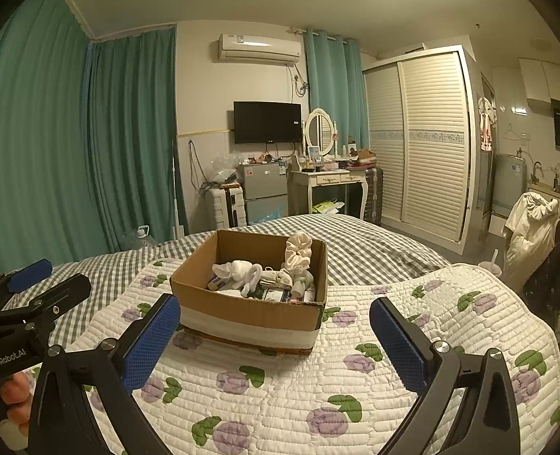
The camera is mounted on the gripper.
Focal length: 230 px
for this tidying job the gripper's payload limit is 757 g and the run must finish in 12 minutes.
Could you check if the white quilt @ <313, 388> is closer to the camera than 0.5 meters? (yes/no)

yes

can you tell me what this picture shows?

a bedroom seen from between black gripper jaws, with an open box of mixed items on a floral quilt and teal curtains, a tv and a wardrobe behind it.

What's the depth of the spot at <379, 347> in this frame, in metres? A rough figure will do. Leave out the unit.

0.3

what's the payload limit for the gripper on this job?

the payload limit is 757 g.

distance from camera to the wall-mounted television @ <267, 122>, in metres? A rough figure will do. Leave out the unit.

2.1

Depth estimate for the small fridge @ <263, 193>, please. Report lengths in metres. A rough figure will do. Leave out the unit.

1.9

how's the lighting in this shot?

it's fairly soft and a bit dim indoors, but things are still easy to see.

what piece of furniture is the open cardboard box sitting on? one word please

bed

